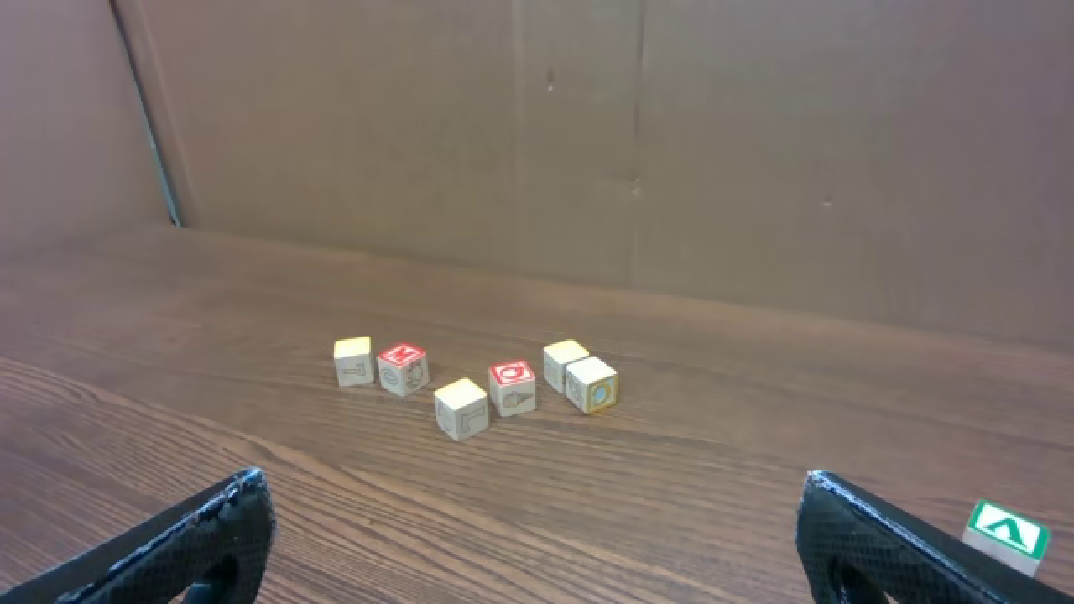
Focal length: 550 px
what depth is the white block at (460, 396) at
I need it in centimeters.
about 40.3 centimeters
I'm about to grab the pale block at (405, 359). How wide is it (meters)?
about 0.039 meters
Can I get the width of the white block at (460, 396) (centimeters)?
about 4.2 centimeters
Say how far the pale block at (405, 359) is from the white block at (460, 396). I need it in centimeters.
about 7.5 centimeters
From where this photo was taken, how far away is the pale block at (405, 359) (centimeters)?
about 45.2 centimeters
